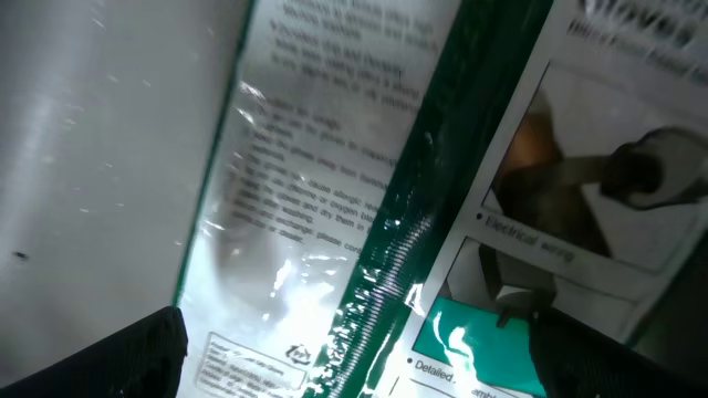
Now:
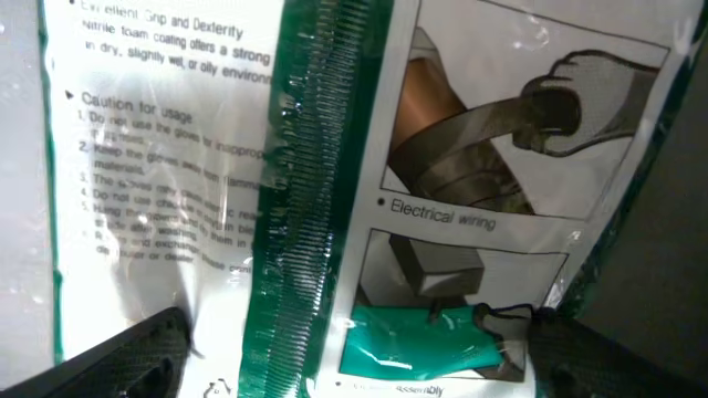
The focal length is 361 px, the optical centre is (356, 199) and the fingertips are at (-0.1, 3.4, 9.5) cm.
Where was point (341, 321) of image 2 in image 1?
[423, 307]
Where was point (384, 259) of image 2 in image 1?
[471, 263]
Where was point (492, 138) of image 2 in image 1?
[584, 184]
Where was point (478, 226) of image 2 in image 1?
[558, 254]
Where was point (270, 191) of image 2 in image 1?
[394, 192]
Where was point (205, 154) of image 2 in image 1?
[346, 155]
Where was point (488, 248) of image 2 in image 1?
[563, 276]
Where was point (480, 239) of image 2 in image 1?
[557, 266]
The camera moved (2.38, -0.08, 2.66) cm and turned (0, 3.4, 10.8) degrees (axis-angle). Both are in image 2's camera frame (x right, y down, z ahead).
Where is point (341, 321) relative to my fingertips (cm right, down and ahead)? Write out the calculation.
In image 1: (423, 307)
Lens distortion: small
Corrected for the turn = (423, 307) rotated by (0, -3.4, -10.8) degrees = (420, 294)
Parallax in x = 420 - 341 = 79 px
Pixels from centre = 420 - 356 = 64 px
Depth = (focal length * move right - pixels from centre * move ahead) / parallax = (361 * 2.38 - 64 * 2.66) / 79 = (859.18 - 170.24) / 79 = 688.94 / 79 = 8.7 cm
Right of the camera = (x - centre x) * depth / focal length = (341 - 356) * 8.7 / 361 = -0.4 cm
Down from the camera = (y - centre y) * depth / focal length = (321 - 199) * 8.7 / 361 = 2.9 cm
Offset = (right, down, depth) - fingertips = (-0.4, 2.9, 8.7) - (-0.1, 3.4, 9.5) = (-0.3, -0.5, -0.8) cm
Would closing now pinch that exact spot? yes
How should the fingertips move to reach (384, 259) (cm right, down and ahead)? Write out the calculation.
In image 1: (471, 263)
Lens distortion: small
Corrected for the turn = (471, 263) rotated by (0, -3.4, -10.8) degrees = (458, 242)
Parallax in x = 458 - 384 = 74 px
Pixels from centre = 458 - 356 = 102 px
Depth = (focal length * move right - pixels from centre * move ahead) / parallax = (361 * 2.38 - 102 * 2.66) / 74 = (859.18 - 271.32) / 74 = 587.86 / 74 = 7.9 cm
Right of the camera = (x - centre x) * depth / focal length = (384 - 356) * 7.9 / 361 = 0.6 cm
Down from the camera = (y - centre y) * depth / focal length = (259 - 199) * 7.9 / 361 = 1.3 cm
Offset = (right, down, depth) - fingertips = (0.6, 1.3, 7.9) - (-0.1, 3.4, 9.5) = (0.7, -2.1, -1.6) cm
Would closing now pinch that exact spot? no
